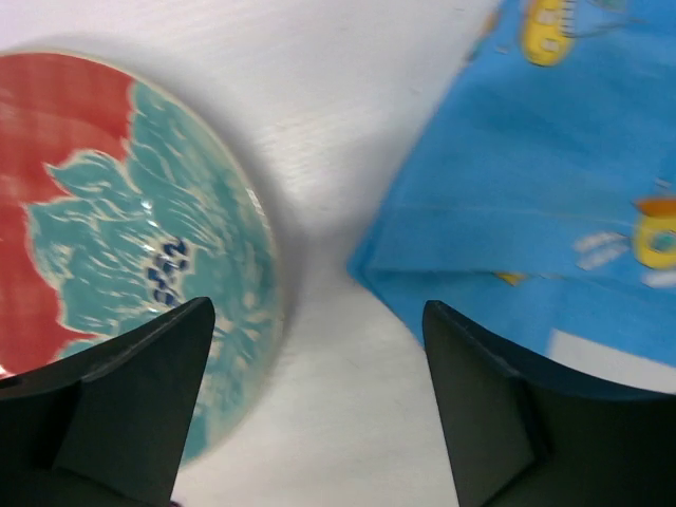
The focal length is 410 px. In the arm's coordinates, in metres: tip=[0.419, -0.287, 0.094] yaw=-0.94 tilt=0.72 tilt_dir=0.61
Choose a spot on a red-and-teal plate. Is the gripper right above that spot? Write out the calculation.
Red-and-teal plate: pixel (116, 210)
Going straight down, the gripper lands at: (321, 272)
Gap right in the picture ~ -0.099 m
Gap up in the picture ~ 0.032 m
Picture right, in the arm's axes = (cos(yaw), sin(yaw)) = (cos(-0.94), sin(-0.94)) = (0.590, -0.808)
Picture up, in the arm's axes = (-sin(yaw), cos(yaw)) = (0.808, 0.590)
Move = gap right * picture right + gap up * picture up = -0.099 * (0.590, -0.808) + 0.032 * (0.808, 0.590) = (-0.033, 0.099) m
Target = tip + move = (0.419, -0.287) + (-0.033, 0.099) = (0.386, -0.188) m
Distance to move = sqrt((-0.033)**2 + 0.099**2) = 0.104 m
Lined up (within 0.02 m)? 0.104 >= 0.02, so no
